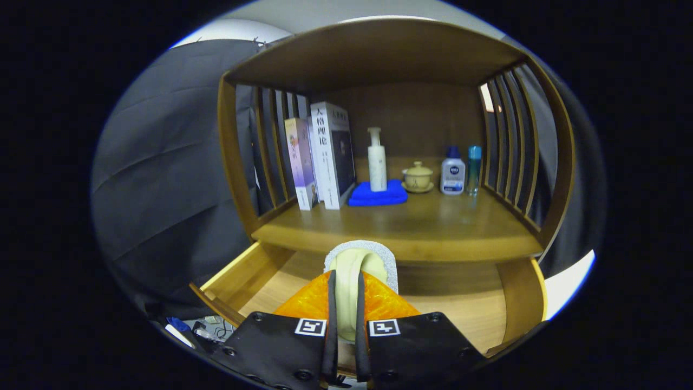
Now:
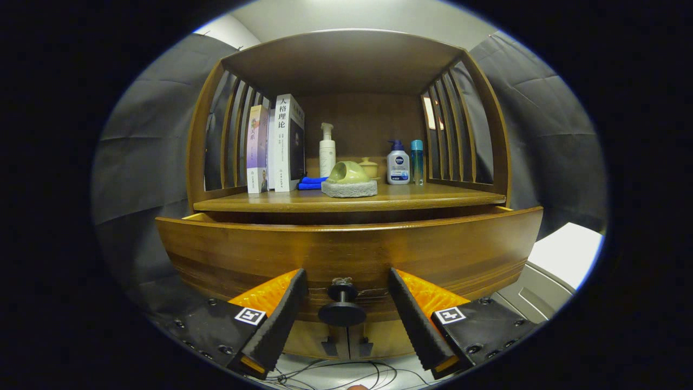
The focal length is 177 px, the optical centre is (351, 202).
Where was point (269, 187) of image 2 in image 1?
[320, 199]
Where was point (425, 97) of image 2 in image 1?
[484, 90]
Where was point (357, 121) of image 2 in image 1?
[408, 116]
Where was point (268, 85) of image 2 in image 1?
[299, 83]
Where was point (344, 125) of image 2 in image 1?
[394, 121]
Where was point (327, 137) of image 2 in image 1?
[375, 143]
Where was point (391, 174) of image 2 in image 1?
[444, 184]
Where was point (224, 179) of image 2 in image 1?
[273, 194]
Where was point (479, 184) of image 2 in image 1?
[526, 222]
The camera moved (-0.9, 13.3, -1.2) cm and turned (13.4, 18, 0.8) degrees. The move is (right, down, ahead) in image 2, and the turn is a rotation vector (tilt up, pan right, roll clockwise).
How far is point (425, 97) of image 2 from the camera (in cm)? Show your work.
Same point in image 1: (484, 90)
Lens distortion: too large to triangulate
Estimated depth ≈ 44.9 cm
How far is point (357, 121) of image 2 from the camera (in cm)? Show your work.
Same point in image 1: (408, 116)
Lens distortion: too large to triangulate
Estimated depth ≈ 51.5 cm
